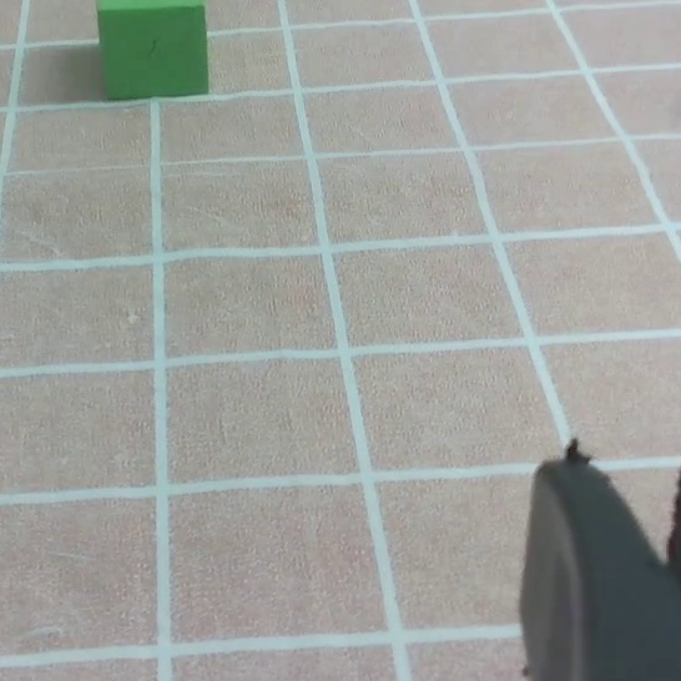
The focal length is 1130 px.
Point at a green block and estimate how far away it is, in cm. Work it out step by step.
Pixel: (151, 29)
Endpoints: (97, 30), (206, 23)
Apparent size = √((206 − 97)² + (30 − 23)²) = 109 px
Actual size ≈ 3.5 cm
Distance from the camera = focal length × actual size ÷ apparent size = 1130 × 3.5 ÷ 109 = 36.3 cm
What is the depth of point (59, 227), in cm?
33.9
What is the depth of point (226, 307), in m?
0.31
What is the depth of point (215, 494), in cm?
26.8
